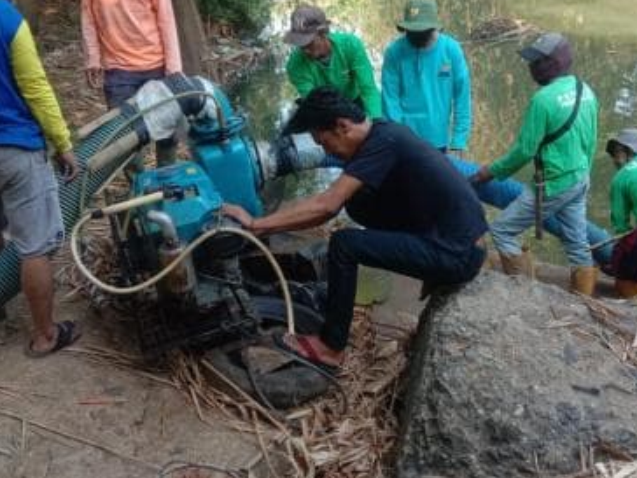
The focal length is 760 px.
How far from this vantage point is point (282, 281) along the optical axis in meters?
2.95

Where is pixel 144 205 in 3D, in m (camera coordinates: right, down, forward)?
(-0.66, -0.13, 2.93)

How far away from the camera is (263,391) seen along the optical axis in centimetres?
332

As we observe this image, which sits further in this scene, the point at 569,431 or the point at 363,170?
the point at 363,170

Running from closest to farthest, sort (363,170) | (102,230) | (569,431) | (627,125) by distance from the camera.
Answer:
(569,431) → (363,170) → (102,230) → (627,125)

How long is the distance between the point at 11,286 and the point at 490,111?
702cm

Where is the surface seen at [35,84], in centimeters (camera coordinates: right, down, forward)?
(-108, -59, 291)

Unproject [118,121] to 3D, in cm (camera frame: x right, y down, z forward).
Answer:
(-94, -55, 358)

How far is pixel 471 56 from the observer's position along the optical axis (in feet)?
37.5

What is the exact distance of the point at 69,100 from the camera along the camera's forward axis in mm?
6855

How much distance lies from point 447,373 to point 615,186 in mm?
2272

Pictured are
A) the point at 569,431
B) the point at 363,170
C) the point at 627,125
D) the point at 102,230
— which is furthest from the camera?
the point at 627,125

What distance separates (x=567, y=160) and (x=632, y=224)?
62 centimetres

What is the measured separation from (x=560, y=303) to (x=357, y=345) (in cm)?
108

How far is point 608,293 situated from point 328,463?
9.67 ft

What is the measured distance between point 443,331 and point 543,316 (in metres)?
0.47

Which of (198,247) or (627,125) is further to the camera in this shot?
(627,125)

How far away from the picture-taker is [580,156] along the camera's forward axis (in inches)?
176

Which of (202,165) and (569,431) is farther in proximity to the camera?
(202,165)

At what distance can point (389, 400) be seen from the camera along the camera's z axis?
353 cm

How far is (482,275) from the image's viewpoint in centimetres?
346

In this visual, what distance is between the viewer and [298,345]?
341cm

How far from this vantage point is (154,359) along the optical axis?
339cm
